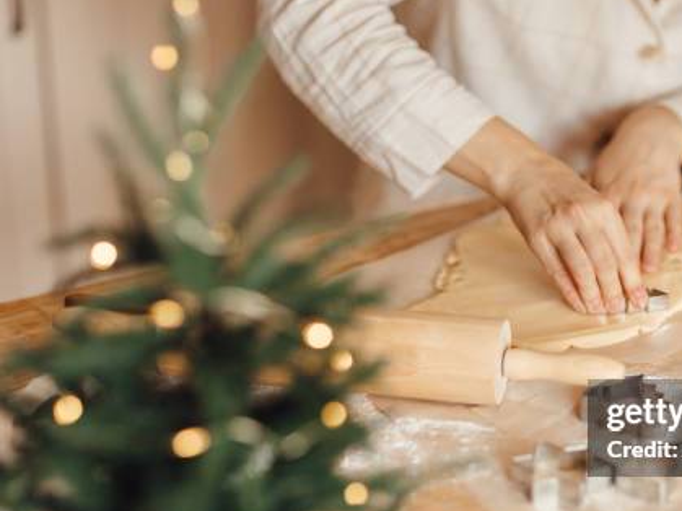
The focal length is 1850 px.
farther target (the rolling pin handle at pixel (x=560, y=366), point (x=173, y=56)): rolling pin handle at pixel (x=560, y=366)
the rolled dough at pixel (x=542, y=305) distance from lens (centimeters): 154
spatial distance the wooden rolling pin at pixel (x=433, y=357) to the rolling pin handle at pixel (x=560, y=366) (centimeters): 9
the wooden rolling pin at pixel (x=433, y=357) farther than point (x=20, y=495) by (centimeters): 30
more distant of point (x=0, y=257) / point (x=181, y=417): point (x=0, y=257)
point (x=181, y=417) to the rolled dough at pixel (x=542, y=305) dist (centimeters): 53
